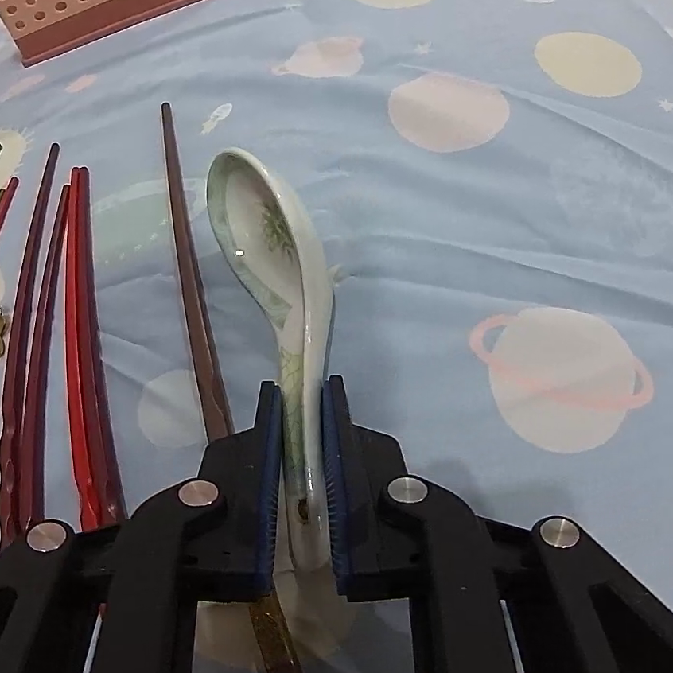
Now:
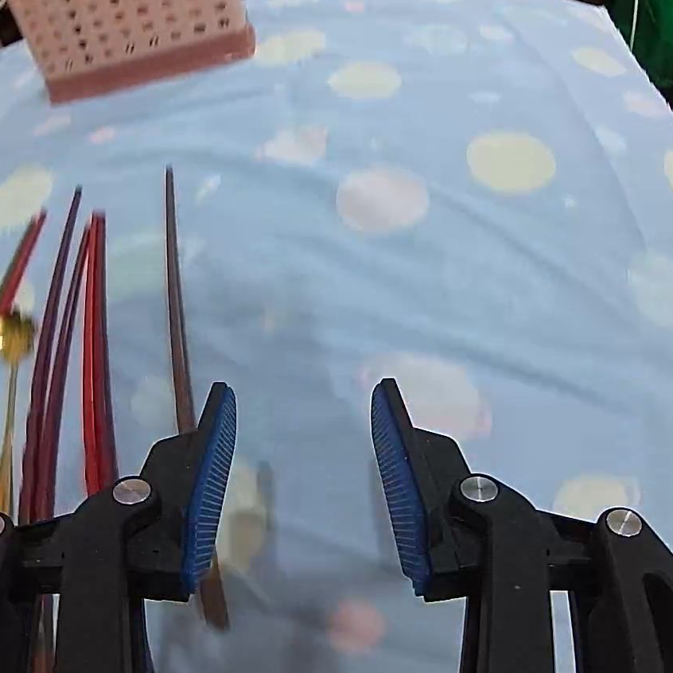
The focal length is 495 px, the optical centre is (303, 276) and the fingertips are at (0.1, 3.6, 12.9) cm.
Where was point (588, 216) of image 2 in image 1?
out of view
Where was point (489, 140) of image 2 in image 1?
[557, 40]
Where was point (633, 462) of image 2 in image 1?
out of view
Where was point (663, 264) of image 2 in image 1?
out of view
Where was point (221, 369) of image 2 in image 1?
[263, 356]
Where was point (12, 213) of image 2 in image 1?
out of view
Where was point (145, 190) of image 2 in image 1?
[136, 131]
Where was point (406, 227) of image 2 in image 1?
[488, 140]
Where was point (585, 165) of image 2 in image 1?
[671, 66]
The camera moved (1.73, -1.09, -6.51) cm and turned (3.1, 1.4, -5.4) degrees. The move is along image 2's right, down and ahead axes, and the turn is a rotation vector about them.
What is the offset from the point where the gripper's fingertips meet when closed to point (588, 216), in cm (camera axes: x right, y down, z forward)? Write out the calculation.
In image 1: out of view, so can't triangulate
Estimated depth: about 22.5 cm
Right of the camera: about 14.8 cm
Down from the camera: about -3.1 cm
From the fingertips = (right, down, depth) - fingertips = (14.8, -3.1, 22.5) - (0.1, 3.6, 12.9) = (14.7, -6.7, 9.6) cm
Would the fingertips close on that exact spot? no
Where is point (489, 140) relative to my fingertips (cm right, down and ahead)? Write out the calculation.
In image 1: (557, 40)
Lens distortion: too large to triangulate
Estimated depth: about 26.8 cm
Right of the camera: about 10.9 cm
Down from the camera: about -8.0 cm
From the fingertips = (right, down, depth) - fingertips = (10.9, -8.0, 26.8) - (0.1, 3.6, 12.9) = (10.8, -11.6, 13.9) cm
Would the fingertips close on that exact spot? no
